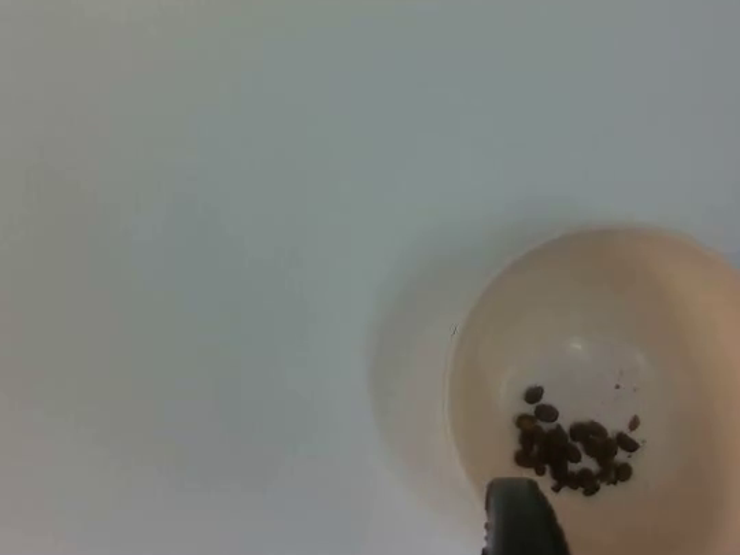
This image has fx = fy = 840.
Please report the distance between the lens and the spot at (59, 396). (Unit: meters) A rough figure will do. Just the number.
0.39

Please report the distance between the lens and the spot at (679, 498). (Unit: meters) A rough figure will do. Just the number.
0.38

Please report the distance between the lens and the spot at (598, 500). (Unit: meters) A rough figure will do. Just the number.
0.39

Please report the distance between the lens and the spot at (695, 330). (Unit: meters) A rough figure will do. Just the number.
0.38

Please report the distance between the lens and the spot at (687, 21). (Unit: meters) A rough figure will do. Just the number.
0.46

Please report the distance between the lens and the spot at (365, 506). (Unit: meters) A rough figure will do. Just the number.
0.38

